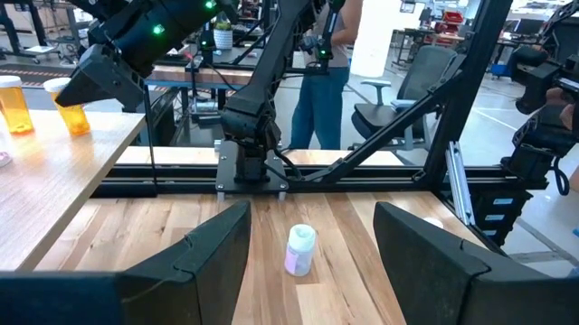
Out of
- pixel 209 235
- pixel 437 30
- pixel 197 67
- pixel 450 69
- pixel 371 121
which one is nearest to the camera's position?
pixel 209 235

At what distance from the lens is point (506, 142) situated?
118.02 inches

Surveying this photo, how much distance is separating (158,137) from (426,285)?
195.9 centimetres

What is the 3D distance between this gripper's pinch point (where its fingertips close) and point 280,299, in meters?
0.271

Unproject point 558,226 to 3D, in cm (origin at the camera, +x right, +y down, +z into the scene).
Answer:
(182.5, 41.9, 198.1)

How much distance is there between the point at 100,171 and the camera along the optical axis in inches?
11.31

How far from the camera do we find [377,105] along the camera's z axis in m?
2.468

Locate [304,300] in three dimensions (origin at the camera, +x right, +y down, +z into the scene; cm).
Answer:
(1.5, 15.9, 34.3)

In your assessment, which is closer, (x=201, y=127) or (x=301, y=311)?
(x=301, y=311)

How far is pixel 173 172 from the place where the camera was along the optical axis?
533 millimetres

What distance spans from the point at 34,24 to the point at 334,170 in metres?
5.803

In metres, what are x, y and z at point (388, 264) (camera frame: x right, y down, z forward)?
(0.031, 0.032, 0.094)

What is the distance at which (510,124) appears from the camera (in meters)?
3.579

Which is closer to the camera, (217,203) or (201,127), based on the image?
(217,203)

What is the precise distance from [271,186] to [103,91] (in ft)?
0.943

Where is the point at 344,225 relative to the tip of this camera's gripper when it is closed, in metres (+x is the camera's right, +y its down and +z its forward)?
(0.075, 0.078, 0.363)

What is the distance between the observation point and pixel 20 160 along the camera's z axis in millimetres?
284

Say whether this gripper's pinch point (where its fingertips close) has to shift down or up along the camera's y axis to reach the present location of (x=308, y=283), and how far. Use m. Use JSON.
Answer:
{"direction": "down", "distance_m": 0.130}

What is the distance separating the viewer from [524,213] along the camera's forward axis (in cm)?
208.9

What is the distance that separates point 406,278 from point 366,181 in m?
0.493

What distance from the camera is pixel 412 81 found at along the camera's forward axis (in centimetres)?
195.8

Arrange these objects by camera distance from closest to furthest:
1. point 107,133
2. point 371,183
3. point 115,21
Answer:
point 115,21 → point 107,133 → point 371,183

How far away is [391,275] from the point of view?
0.304 ft

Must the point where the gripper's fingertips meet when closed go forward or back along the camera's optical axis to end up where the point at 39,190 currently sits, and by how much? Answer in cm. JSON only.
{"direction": "forward", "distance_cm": 13.6}

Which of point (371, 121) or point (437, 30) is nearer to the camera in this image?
point (371, 121)

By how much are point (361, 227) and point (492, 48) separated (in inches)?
13.78

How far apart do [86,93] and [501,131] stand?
3994mm
